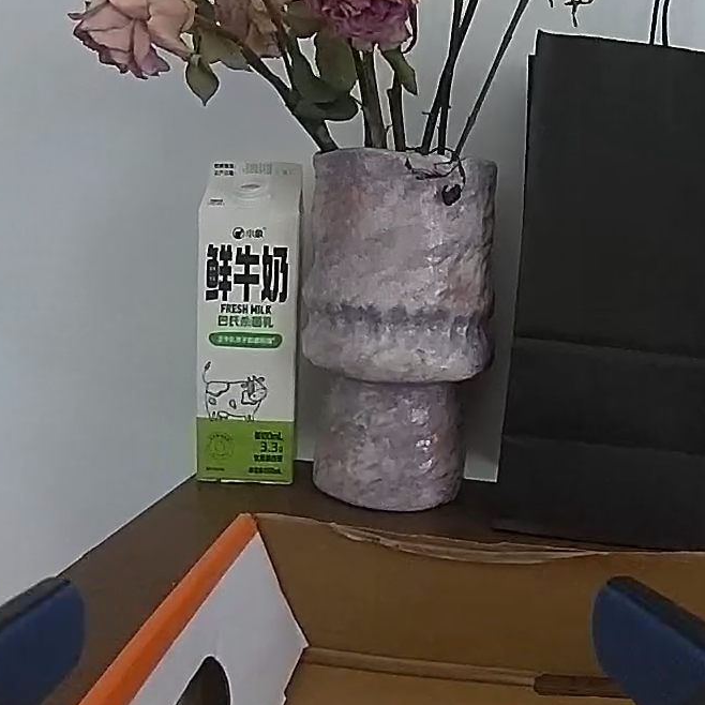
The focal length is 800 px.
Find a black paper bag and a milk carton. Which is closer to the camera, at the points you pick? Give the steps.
Black paper bag: at (700, 312), depth ≈ 47.2 cm
Milk carton: at (246, 324), depth ≈ 56.8 cm
Compare the depths: 47.2 < 56.8
Closer to the camera: black paper bag
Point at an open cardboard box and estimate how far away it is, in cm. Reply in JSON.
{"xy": [560, 582], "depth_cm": 33.0}
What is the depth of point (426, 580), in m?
0.341
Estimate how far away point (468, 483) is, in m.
0.599
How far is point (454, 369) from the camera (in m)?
0.522
